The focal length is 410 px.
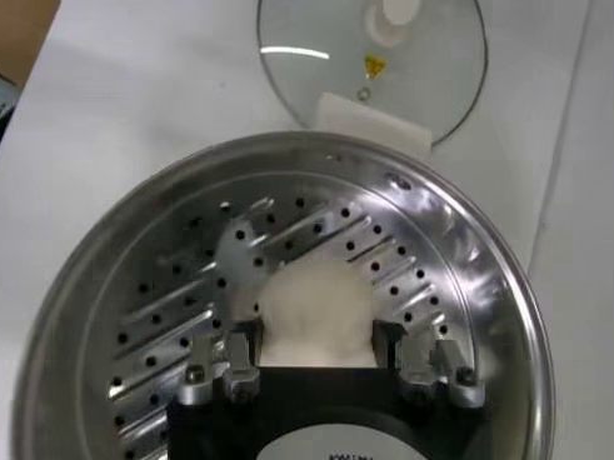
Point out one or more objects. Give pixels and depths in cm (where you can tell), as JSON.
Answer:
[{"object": "baozi", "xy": [315, 313]}, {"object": "perforated tray", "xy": [169, 325], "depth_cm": 27.6}]

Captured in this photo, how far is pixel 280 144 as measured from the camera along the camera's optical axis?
23.1 centimetres

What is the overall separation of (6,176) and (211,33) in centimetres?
26.4

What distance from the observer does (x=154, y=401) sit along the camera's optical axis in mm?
271

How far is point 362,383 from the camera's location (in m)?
0.16

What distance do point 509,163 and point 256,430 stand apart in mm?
486

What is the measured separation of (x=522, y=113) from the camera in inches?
20.53

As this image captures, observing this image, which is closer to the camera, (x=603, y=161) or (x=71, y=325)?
(x=71, y=325)

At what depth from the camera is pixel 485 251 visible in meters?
0.25

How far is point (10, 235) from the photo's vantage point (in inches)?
15.67

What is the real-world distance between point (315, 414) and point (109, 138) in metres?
0.39

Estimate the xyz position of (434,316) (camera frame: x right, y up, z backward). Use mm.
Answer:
(98, -67, -317)

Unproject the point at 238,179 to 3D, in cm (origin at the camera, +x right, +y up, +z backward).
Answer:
(-4.9, 3.6, -28.9)

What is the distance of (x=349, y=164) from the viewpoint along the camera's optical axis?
269 millimetres

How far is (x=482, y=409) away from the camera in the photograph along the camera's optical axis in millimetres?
147

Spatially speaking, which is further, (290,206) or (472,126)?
(472,126)

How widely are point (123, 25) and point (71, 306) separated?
1.164ft

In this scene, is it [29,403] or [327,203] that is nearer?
[29,403]
